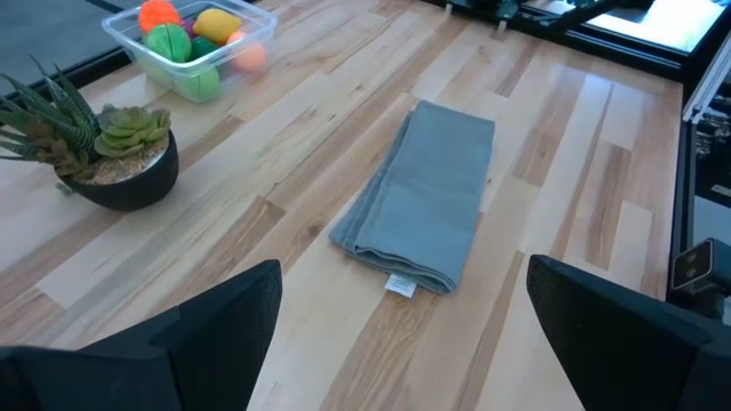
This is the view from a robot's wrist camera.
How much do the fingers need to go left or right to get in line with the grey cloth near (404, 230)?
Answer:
Roughly 2.3 cm to the right.
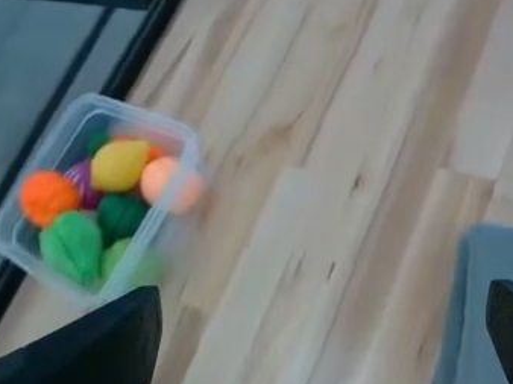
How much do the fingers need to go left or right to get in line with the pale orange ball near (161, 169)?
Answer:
Roughly 11.1 cm to the left.
